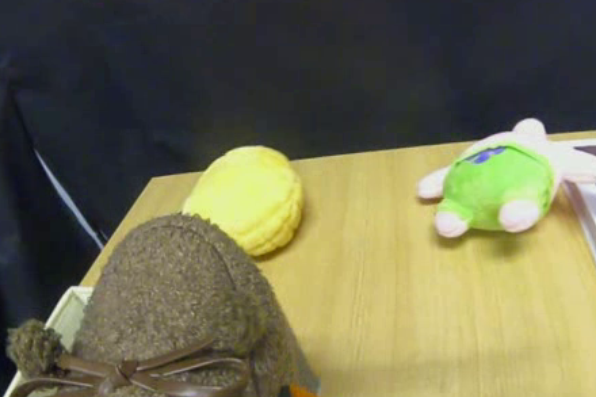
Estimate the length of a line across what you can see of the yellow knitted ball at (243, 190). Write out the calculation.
Actual span ≈ 14.3 cm
Edges: (207, 167), (299, 226)
Span in pixels = √((299 − 207)² + (226 − 167)²) = 109 px
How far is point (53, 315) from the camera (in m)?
0.341
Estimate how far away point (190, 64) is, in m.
0.785
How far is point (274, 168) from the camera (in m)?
0.551
